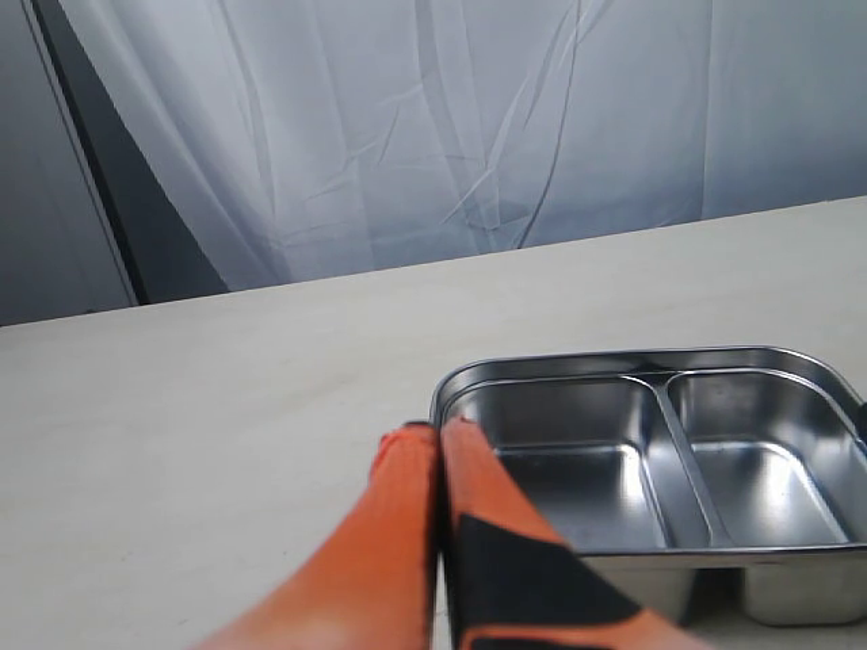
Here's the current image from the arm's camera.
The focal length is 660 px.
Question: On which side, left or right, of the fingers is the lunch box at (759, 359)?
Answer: right

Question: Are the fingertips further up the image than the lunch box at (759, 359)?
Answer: no

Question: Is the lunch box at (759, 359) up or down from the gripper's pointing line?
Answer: down

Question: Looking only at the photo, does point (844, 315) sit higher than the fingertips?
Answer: yes

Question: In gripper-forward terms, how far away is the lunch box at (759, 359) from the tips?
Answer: 0.255m

